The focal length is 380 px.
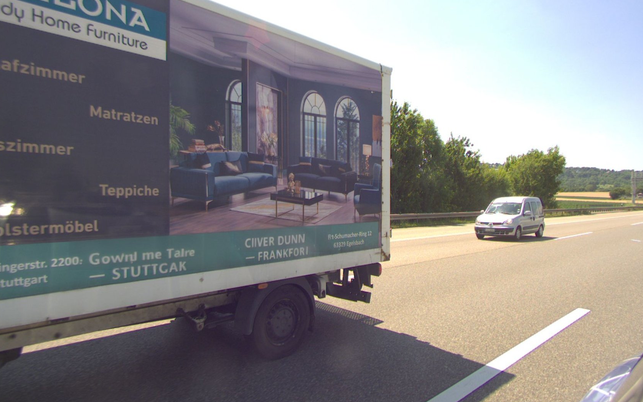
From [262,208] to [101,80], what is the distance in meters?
1.51

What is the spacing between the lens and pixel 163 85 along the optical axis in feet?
8.69

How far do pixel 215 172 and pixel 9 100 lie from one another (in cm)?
136

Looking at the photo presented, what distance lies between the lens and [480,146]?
133ft

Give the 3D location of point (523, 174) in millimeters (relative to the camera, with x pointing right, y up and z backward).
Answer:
(25134, 3240, -49376)

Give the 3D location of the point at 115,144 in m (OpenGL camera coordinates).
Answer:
(-1.37, 0.36, -2.44)

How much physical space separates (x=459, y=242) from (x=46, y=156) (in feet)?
45.7

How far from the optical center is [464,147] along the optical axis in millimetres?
36412

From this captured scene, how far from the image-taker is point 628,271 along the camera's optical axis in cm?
868

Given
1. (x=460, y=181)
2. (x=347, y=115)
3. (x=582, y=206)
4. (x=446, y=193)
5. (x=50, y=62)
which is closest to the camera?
(x=50, y=62)

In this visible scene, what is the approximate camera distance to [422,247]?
12652mm

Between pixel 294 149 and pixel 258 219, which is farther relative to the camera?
pixel 294 149

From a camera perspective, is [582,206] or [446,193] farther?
[582,206]

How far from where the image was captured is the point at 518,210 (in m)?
17.8

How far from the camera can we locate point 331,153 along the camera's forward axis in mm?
3884

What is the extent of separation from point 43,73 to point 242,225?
5.51 ft

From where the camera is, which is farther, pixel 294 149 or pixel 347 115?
pixel 347 115

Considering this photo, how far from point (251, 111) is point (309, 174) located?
0.82 metres

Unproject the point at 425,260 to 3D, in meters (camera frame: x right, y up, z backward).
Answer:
(2.59, -1.43, -9.74)

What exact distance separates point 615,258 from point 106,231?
12.4 m

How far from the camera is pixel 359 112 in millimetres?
4195

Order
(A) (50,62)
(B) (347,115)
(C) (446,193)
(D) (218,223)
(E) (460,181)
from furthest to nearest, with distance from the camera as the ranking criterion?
(E) (460,181)
(C) (446,193)
(B) (347,115)
(D) (218,223)
(A) (50,62)

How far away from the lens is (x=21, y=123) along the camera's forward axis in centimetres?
223
